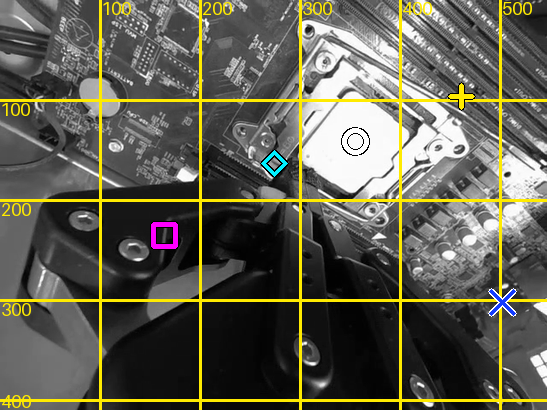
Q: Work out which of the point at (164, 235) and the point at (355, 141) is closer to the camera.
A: The point at (164, 235).
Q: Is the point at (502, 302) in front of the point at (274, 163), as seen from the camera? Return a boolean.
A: False
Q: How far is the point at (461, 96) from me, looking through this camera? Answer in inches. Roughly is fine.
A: 6 inches.
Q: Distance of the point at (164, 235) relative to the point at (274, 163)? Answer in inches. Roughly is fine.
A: 4 inches.
